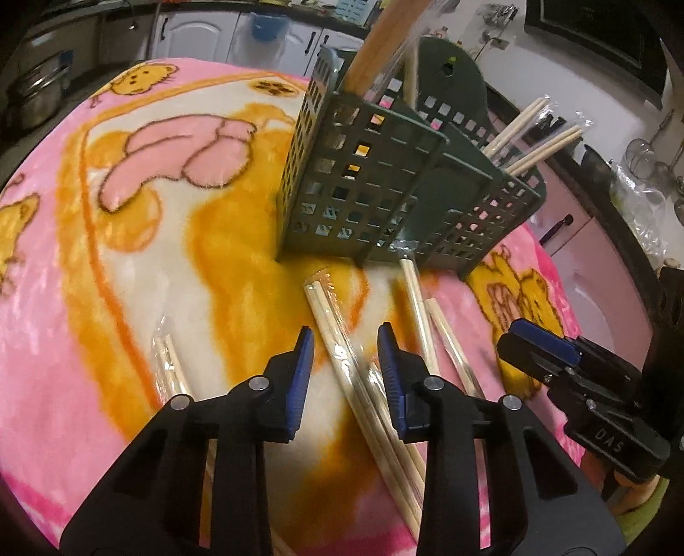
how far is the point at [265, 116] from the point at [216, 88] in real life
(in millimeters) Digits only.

131

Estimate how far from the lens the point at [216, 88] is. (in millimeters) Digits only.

296

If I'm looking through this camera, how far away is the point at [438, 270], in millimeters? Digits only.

221

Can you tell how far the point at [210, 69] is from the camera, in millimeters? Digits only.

341

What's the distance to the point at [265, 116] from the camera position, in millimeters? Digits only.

277

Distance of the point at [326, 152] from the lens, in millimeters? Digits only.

112

